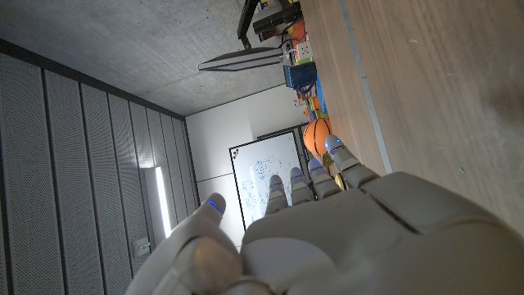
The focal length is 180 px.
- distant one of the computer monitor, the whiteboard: the whiteboard
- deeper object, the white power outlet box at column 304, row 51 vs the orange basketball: the white power outlet box
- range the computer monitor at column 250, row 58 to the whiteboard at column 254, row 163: 138.4 centimetres
